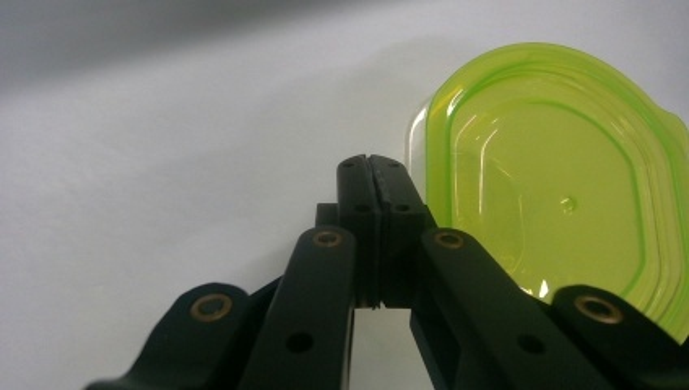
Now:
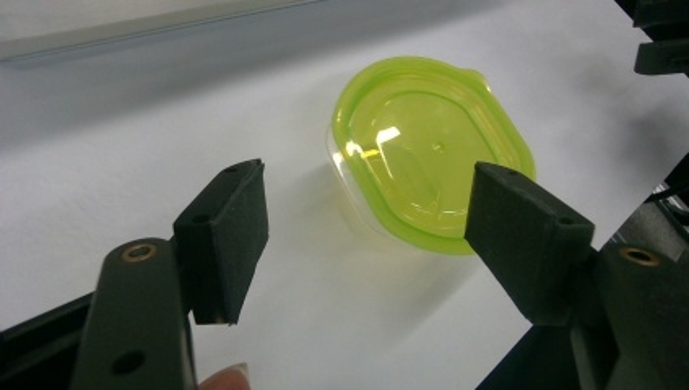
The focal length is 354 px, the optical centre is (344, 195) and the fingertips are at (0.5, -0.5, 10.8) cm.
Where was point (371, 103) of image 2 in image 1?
[493, 100]
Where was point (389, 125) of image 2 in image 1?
[508, 142]
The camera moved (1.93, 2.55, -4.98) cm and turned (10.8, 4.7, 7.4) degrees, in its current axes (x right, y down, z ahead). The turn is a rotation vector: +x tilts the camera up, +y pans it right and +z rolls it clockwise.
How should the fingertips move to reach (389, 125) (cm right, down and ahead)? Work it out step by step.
Match in image 1: (508, 142)
Lens distortion: small
With the camera's turn undone = (508, 142) rotated by (-10.8, -4.7, -7.4) degrees = (468, 192)
Shift in x = 468 - 389 = 79 px
Pixels from centre = 468 - 344 = 124 px
Depth = (focal length * move right - pixels from centre * move ahead) / shift = (354 * 1.93 - 124 * (-4.98)) / 79 = (683.22 - (-617.52)) / 79 = 1300.74 / 79 = 16.5 cm
Right of the camera = (x - centre x) * depth / focal length = (389 - 344) * 16.5 / 354 = 2.1 cm
Down from the camera = (y - centre y) * depth / focal length = (125 - 195) * 16.5 / 354 = -3.3 cm
Offset = (right, down, depth) - fingertips = (2.1, -3.3, 16.5) - (0.5, -0.5, 10.8) = (1.6, -2.8, 5.7) cm
Is that point where the fingertips would close? no
